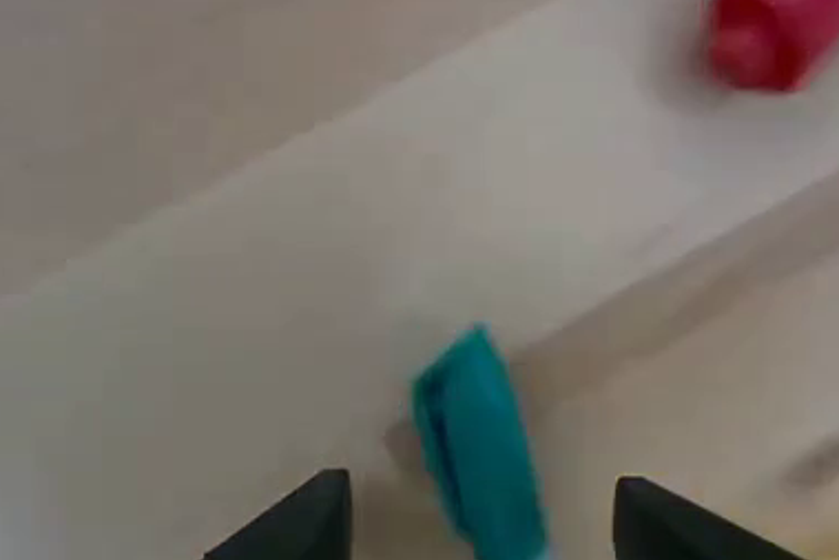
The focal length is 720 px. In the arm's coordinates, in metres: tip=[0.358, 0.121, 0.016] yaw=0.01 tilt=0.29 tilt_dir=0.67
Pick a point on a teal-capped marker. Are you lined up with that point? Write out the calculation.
Teal-capped marker: pixel (479, 483)
Where the gripper would land: (493, 505)
Error right in the image ~ -0.003 m
Error up in the image ~ 0.005 m
Image right, in the arm's axes = (cos(yaw), sin(yaw)) = (cos(0.01), sin(0.01)) = (1.000, 0.010)
Image up, in the arm's axes = (-sin(yaw), cos(yaw)) = (-0.010, 1.000)
Move = error right * image right + error up * image up = -0.003 * (1.000, 0.010) + 0.005 * (-0.010, 1.000) = (-0.003, 0.005) m
New position = tip + move = (0.358, 0.121) + (-0.003, 0.005) = (0.355, 0.126) m
Distance to move = sqrt((-0.003)**2 + 0.005**2) = 0.006 m
Lined up (within 0.02 m)? 0.006 < 0.02, so yes
